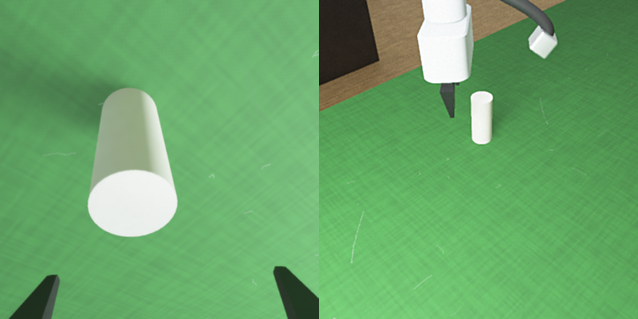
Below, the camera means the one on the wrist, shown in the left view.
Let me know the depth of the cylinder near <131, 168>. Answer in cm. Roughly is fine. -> Depth: 8 cm.
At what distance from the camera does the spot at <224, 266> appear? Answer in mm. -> About 228 mm.
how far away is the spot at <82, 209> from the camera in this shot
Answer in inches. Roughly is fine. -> 7 in from the camera.
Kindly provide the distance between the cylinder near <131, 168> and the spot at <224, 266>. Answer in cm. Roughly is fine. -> They're about 18 cm apart.
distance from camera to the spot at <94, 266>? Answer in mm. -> 212 mm, roughly.
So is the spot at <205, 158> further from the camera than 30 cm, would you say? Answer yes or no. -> No
